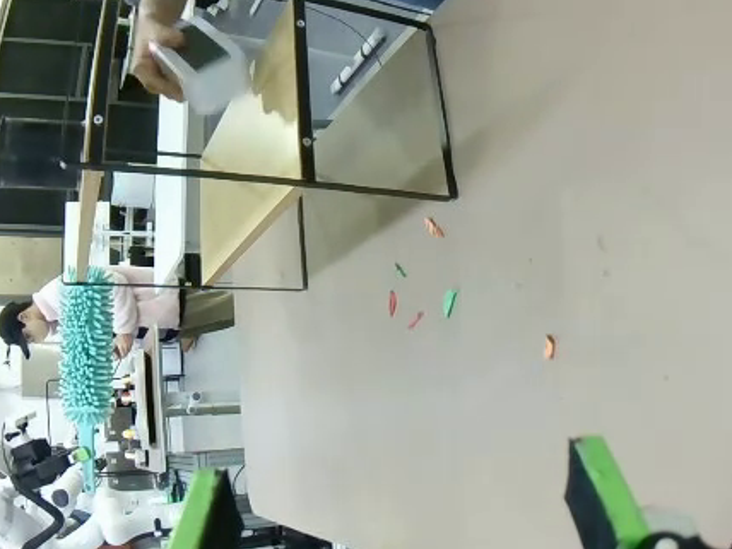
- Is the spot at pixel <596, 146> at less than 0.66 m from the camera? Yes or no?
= Yes.
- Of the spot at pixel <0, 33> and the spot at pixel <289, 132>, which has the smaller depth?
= spot at pixel <289, 132>
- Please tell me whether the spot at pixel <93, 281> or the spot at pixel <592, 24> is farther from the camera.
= spot at pixel <93, 281>
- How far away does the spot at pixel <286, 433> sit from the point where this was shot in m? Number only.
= 1.005
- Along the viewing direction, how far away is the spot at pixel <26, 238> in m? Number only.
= 5.382
